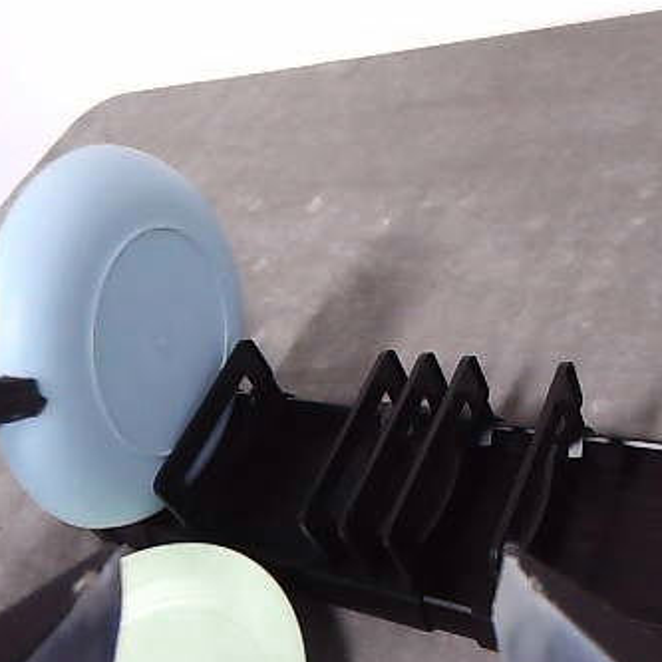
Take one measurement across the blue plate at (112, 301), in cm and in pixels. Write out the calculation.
Physical span ≈ 17.3 cm
Edges: (25, 487), (171, 169)
Apparent span = sqrt((171 - 25)^2 + (487 - 169)^2) = 350 px
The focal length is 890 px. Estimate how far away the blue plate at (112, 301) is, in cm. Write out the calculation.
Distance from the camera = focal length * physical span / apparent span = 890 * 17.3 / 350 = 44.0 cm
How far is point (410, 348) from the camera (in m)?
0.566
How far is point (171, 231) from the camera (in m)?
0.442
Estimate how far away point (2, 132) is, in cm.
119.4
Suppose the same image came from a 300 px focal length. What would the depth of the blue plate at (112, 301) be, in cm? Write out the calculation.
Distance from the camera = focal length * physical span / apparent span = 300 * 17.3 / 350 = 14.8 cm
